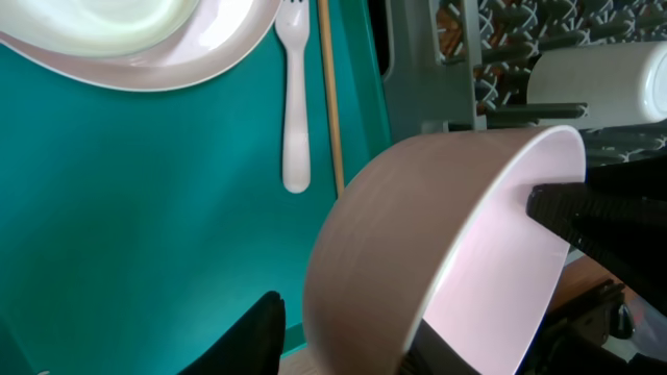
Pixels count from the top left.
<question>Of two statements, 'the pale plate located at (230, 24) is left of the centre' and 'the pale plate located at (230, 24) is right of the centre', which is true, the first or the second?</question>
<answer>the first</answer>
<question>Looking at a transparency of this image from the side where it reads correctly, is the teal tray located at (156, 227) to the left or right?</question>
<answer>left</answer>
